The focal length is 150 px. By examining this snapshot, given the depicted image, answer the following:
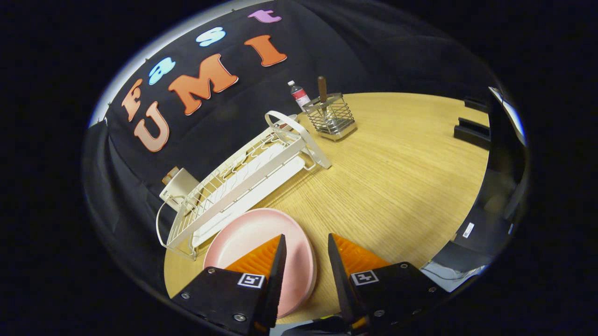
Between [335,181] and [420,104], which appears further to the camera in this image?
[420,104]

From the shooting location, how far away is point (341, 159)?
0.927 ft

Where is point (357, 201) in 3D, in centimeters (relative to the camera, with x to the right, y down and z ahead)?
(7.0, 4.0, 18.3)

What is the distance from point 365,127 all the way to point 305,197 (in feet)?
0.792

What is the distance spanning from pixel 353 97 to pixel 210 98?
2.319 ft

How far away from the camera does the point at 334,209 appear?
0.192 meters

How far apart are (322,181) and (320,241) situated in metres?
0.124

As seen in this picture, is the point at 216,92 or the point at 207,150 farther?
the point at 207,150

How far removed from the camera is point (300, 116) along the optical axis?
2.341 ft

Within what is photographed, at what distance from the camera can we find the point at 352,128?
0.318m

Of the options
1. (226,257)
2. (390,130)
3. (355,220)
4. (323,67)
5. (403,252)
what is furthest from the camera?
(323,67)

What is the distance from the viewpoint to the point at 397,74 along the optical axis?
0.558 metres

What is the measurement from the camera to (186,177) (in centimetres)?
55.2

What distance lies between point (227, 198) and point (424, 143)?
0.326 metres

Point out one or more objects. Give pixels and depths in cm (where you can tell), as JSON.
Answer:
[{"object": "spoon", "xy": [322, 91]}, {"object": "dish rack", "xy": [243, 182]}, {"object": "wire basket", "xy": [331, 116]}, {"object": "pink plate", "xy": [252, 233]}, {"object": "wooden table", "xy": [397, 177], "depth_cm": 17.6}]

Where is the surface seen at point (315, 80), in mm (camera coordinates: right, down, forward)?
(72, -607, 702)

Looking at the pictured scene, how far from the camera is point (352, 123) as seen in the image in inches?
12.26

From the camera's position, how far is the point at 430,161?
154 millimetres
